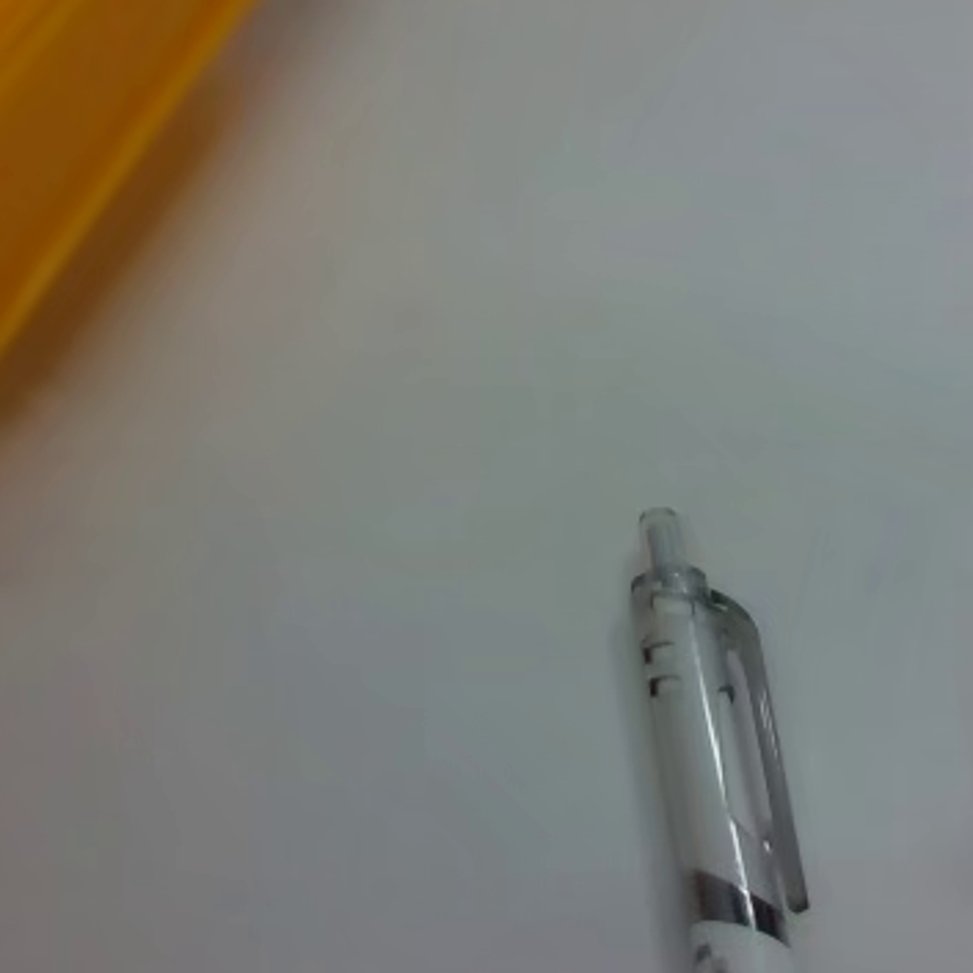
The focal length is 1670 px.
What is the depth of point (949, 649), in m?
0.234
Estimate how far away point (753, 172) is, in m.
0.290
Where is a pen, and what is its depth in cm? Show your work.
Location: (720, 767)
Edges: (671, 826), (788, 809)
Size in the image = sqrt((788 - 671)**2 + (826 - 809)**2) = 118 px
Actual size ~ 1.6 cm
Distance from the camera = focal length * actual size / size in the image = 1670 * 1.6 / 118 = 22.6 cm
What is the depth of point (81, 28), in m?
0.233
